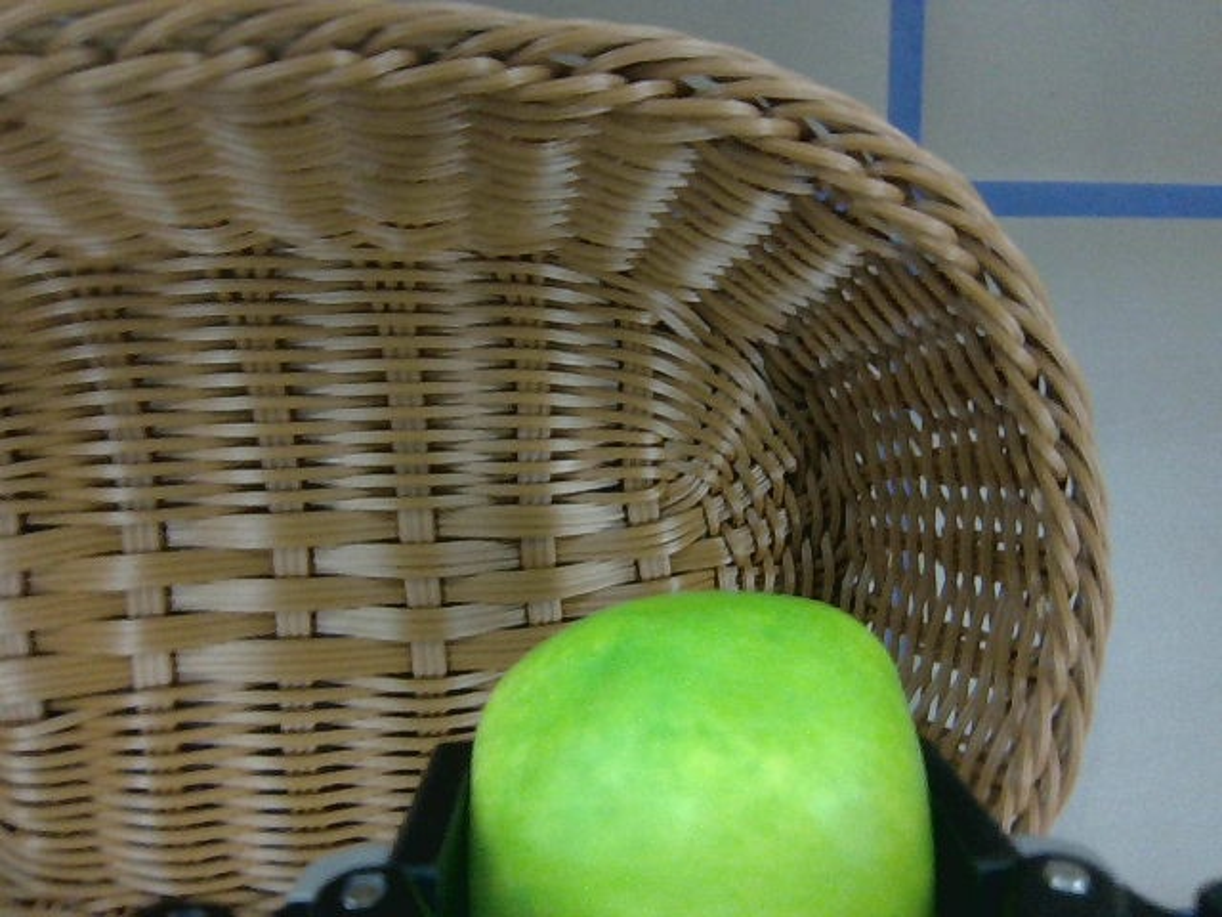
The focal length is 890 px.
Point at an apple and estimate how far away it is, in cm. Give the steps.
Position in the image: (697, 753)
Endpoints: (474, 754), (919, 754)
Span in the image = 919 - 474 = 445 px
Actual span ≈ 7.1 cm
Distance from the camera = focal length × actual span / span in the image = 890 × 7.1 / 445 = 14.2 cm
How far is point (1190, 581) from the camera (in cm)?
29.8
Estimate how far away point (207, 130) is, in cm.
17.3
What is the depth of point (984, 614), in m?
0.23
